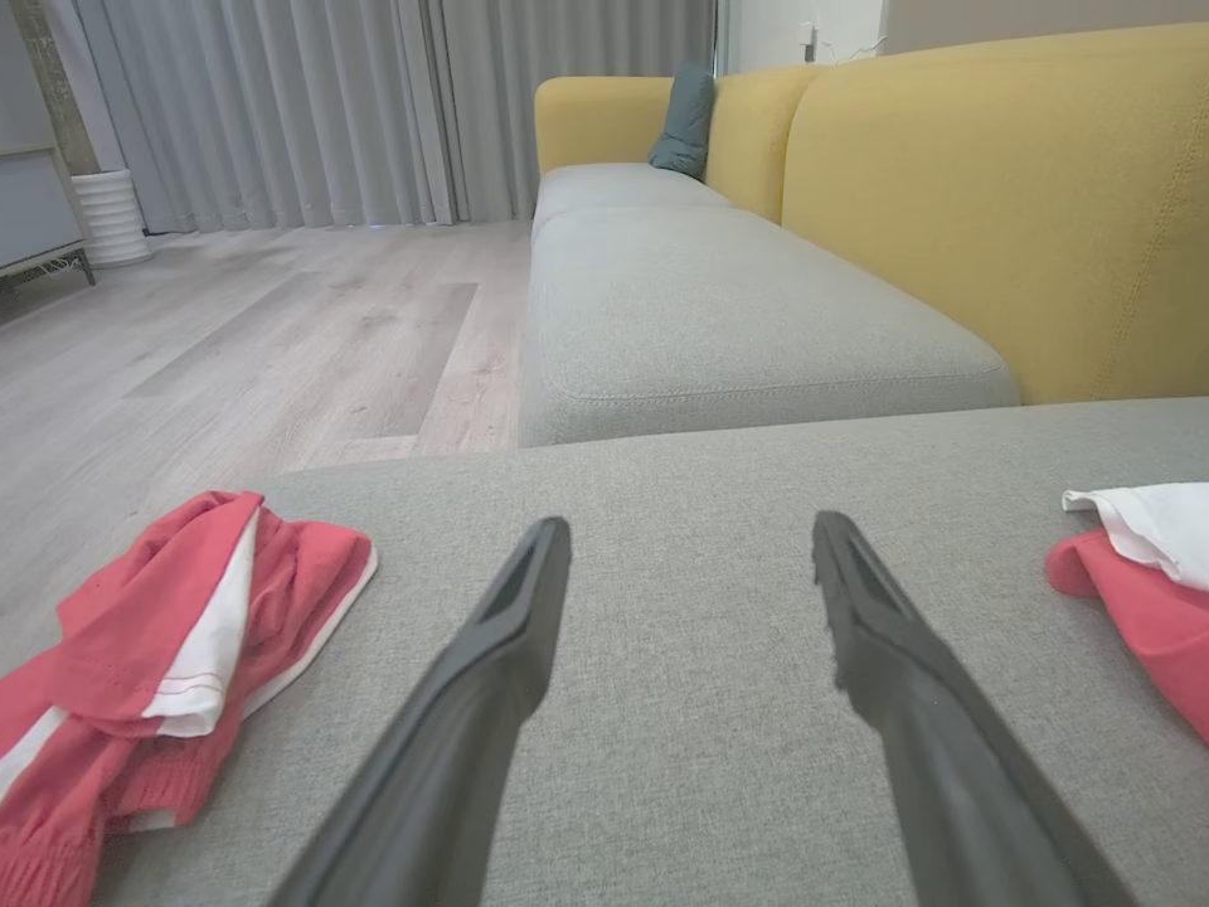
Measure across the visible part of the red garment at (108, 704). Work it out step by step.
True span ≈ 7.1 cm
Endpoints: (56, 646), (200, 805)
Span in the image = √((200 - 56)² + (805 - 646)²) = 215 px
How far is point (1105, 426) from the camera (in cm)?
46.1
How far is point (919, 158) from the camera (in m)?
0.944
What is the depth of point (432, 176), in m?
3.246
